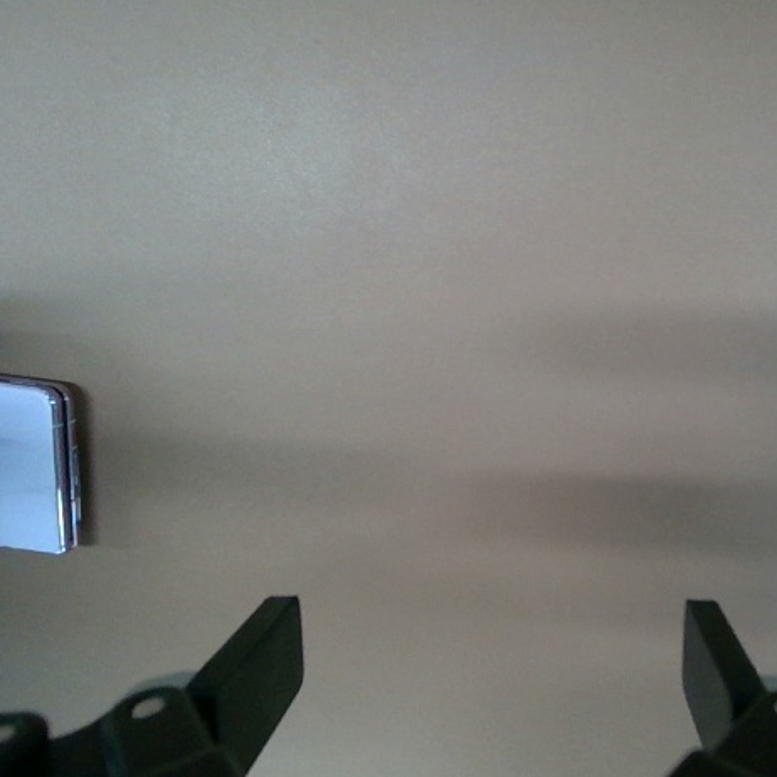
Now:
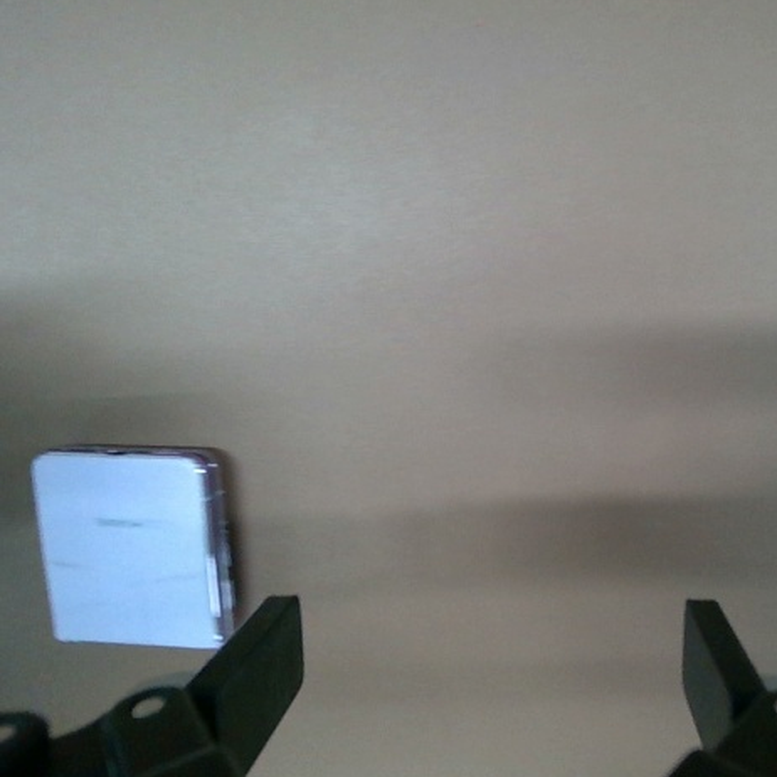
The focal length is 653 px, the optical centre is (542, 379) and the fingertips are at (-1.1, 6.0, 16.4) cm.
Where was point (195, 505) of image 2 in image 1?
[47, 430]
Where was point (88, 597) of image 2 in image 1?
out of view
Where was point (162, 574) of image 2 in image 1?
[12, 487]
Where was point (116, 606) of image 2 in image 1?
out of view
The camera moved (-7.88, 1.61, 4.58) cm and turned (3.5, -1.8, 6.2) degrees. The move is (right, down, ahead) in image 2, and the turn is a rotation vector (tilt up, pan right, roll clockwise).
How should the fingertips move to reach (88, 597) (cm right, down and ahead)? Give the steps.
Match in image 1: out of view, so can't triangulate
Depth ≈ 27.2 cm
Right of the camera ≈ -19.2 cm
Down from the camera ≈ 9.2 cm
From the fingertips = (right, down, depth) - fingertips = (-19.2, 9.2, 27.2) - (-1.1, 6.0, 16.4) = (-18.1, 3.2, 10.8) cm
Between the fingers? no
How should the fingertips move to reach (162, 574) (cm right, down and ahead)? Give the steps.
Match in image 1: (12, 487)
Lens distortion: small
Corrected for the turn = (12, 487) rotated by (-3.5, 1.8, -6.2) degrees = (54, 581)
Parallax in x = 54 - 162 = -108 px
Pixels from centre = 54 - 542 = -488 px
Depth = (focal length · move right - pixels from centre · move ahead) / parallax = (653 · (-7.88) - (-488) · 4.58) / (-108) = (-5145.64 - (-2235.04)) / (-108) = -2910.6 / (-108) = 26.9 cm
Right of the camera ≈ -15.9 cm
Down from the camera ≈ 8.1 cm
From the fingertips = (right, down, depth) - fingertips = (-15.9, 8.1, 26.9) - (-1.1, 6.0, 16.4) = (-14.8, 2.1, 10.5) cm
Between the fingers? no
